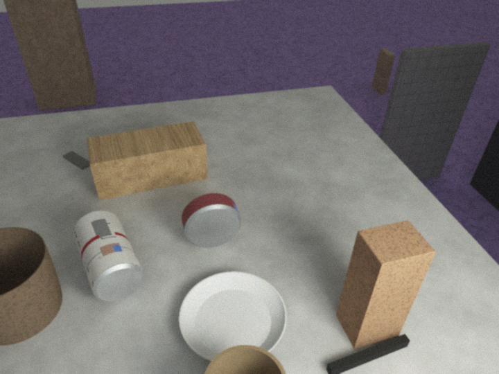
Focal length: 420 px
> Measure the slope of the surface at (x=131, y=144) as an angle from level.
0 deg.
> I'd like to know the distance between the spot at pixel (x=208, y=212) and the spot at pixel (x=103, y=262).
0.15 m.
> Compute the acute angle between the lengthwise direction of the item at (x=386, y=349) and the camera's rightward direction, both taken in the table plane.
21 deg.
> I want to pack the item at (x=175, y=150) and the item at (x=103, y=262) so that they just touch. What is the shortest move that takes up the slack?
0.10 m.
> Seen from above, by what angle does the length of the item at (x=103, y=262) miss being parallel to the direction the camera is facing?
31 deg.
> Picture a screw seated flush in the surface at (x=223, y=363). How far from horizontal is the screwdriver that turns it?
2 deg.
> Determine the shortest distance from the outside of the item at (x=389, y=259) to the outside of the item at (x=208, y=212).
0.18 m.
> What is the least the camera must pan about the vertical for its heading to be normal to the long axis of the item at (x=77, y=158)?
38 deg.
